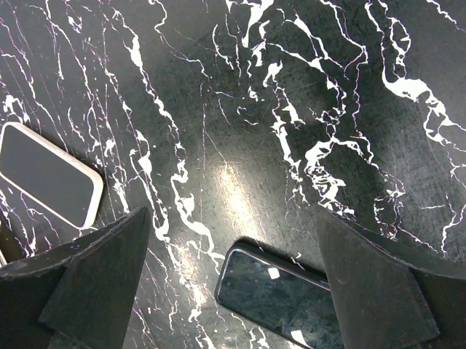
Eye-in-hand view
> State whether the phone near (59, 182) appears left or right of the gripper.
Left, no doubt.
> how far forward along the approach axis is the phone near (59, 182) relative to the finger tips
Something like 12.6 centimeters.
